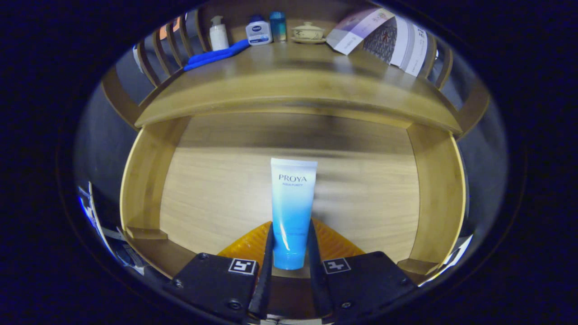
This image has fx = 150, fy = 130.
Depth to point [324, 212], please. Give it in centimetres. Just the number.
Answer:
17.6
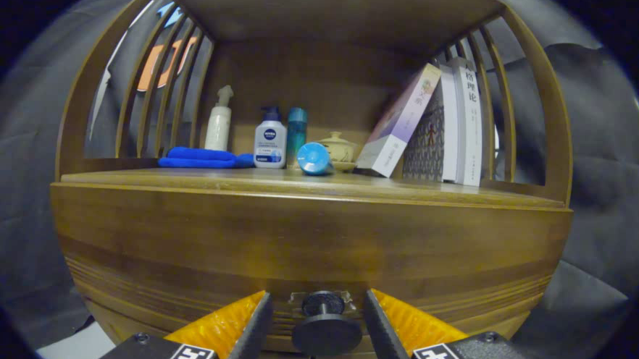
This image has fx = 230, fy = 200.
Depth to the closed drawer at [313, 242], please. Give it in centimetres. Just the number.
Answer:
12.3
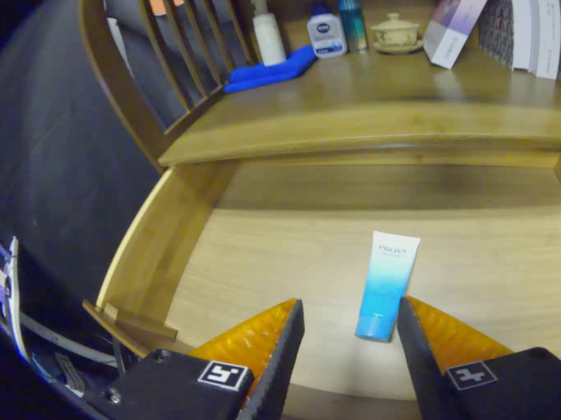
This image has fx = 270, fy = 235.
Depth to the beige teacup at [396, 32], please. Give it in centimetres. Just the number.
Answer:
28.5
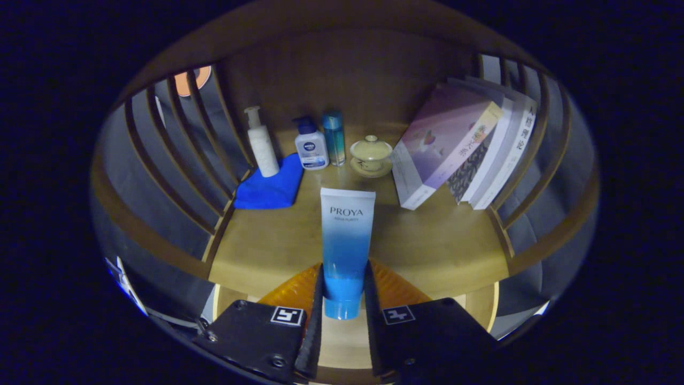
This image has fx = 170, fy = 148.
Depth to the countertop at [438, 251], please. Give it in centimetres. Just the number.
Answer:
21.8
